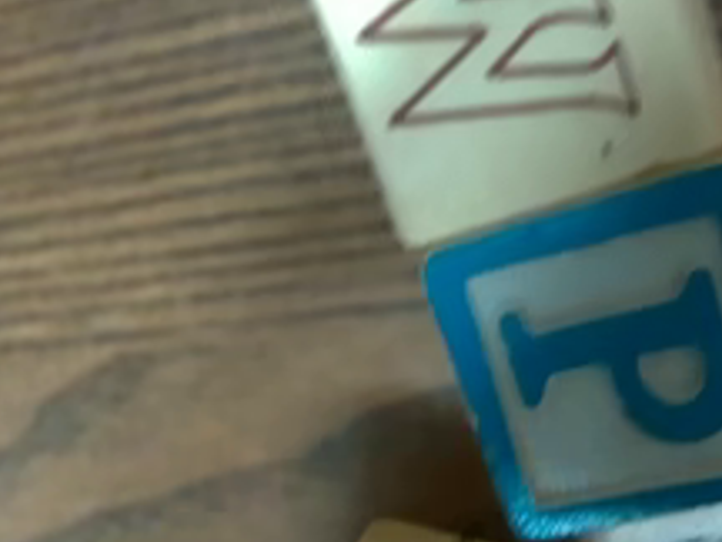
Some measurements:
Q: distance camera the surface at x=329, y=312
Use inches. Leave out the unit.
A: 5.4
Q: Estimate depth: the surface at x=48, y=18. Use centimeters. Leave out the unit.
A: 13.7
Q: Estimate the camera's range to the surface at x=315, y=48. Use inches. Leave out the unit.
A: 5.0
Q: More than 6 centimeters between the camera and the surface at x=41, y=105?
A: yep
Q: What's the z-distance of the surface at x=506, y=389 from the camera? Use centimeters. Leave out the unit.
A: 9.8
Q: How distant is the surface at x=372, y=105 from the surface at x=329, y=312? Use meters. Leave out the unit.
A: 0.045
